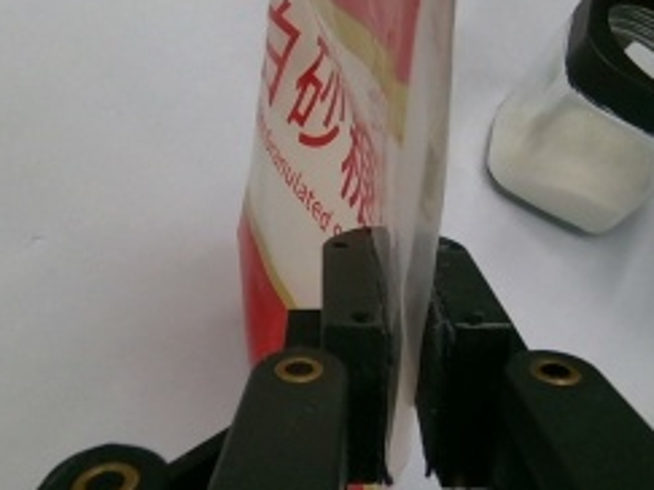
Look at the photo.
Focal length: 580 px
From the camera, how far is the bag @ (353, 122)? Round it.
5 inches
Where along the depth axis is the point at (536, 144), counting from the camera? Round it.
10 inches
In terms of distance to the camera, which is greater: the point at (520, 36) or the point at (649, 133)?
The point at (520, 36)
Is the point at (545, 356) more remote from the camera than the point at (135, 305)? (Y/N)
N
What distance separates the point at (227, 316) from the camera? Round it.
8 inches
Determine the distance from the bag @ (353, 122) to the point at (649, 133). Round it.
7 inches
Estimate the distance that separates the point at (545, 356) and the point at (520, 36). Round it.
13 inches
